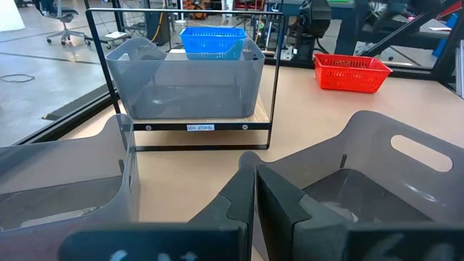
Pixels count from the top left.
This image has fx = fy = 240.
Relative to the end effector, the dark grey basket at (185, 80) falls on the left.
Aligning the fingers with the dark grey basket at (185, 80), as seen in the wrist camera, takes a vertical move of 1.8 cm up.
